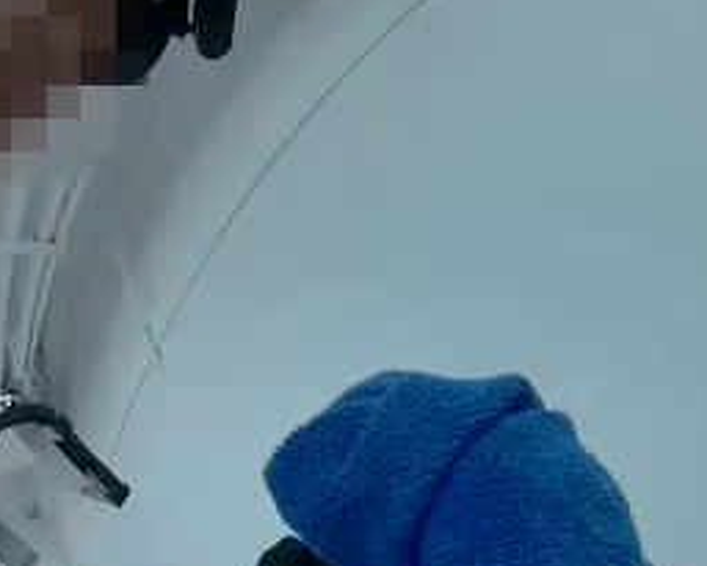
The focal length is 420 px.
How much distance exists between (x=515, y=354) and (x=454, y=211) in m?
0.386

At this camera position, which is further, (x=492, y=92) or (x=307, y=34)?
(x=307, y=34)

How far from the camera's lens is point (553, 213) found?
87.1 centimetres

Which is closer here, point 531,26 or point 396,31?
point 531,26

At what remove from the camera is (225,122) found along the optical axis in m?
1.723

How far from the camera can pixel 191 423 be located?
5.954 ft

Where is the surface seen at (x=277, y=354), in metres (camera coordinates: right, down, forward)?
(-0.248, 0.223, 1.435)

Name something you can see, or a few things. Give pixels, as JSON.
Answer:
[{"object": "cloth", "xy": [498, 534]}]

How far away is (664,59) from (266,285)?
1.291 m

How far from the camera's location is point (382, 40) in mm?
1252

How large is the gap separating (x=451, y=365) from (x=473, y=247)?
29.7 centimetres

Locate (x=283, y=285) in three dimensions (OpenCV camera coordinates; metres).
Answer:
(-0.219, 0.007, 1.425)

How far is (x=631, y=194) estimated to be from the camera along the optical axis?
75.9 centimetres

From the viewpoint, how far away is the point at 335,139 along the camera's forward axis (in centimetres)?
132.1

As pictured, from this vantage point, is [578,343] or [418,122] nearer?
[578,343]

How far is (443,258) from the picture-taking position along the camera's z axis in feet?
3.444

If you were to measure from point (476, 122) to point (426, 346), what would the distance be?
0.574 metres

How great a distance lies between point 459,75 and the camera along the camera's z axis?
3.503 feet
